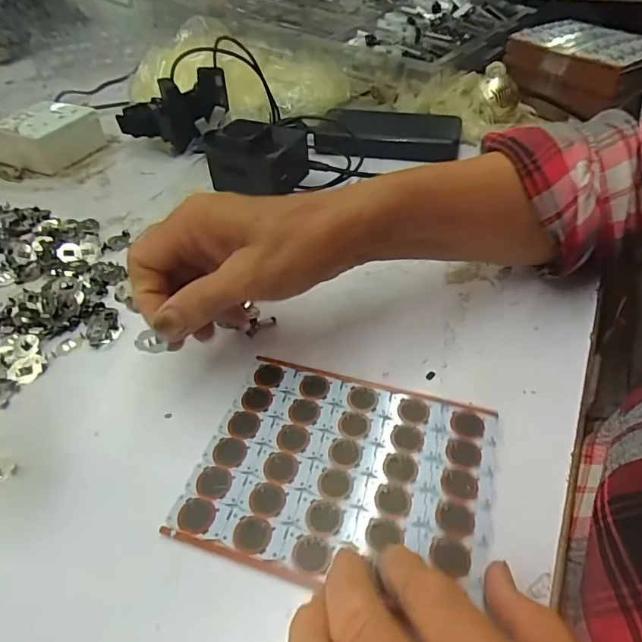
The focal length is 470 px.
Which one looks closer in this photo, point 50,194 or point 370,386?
point 370,386

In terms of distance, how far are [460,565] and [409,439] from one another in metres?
0.067

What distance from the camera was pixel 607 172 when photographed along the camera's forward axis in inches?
11.33

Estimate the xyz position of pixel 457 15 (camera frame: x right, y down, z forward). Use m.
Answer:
(0.191, -0.426, 0.645)

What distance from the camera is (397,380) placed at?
0.945 feet

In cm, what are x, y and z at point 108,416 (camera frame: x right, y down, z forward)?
(-12.7, 5.7, 28.1)

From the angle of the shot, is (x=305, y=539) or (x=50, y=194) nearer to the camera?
(x=305, y=539)

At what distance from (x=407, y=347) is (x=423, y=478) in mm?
93

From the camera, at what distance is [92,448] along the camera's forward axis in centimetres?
26.6

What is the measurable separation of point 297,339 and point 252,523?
0.125 meters

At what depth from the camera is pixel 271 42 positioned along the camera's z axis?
568mm

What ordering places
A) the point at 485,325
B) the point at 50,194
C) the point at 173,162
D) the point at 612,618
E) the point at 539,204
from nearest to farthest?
the point at 612,618, the point at 539,204, the point at 485,325, the point at 50,194, the point at 173,162

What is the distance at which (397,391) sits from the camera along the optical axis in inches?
11.00

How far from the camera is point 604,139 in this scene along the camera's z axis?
288 mm

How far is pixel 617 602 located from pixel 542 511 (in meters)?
0.044

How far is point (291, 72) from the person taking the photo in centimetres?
56.2

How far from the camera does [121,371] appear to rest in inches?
12.03

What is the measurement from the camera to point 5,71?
0.734 m

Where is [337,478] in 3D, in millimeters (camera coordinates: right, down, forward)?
(9, 82, 244)

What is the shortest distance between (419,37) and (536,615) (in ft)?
2.015

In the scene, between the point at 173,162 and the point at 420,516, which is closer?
the point at 420,516

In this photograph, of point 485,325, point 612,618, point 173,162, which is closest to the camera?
point 612,618

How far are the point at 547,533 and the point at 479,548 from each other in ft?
0.112
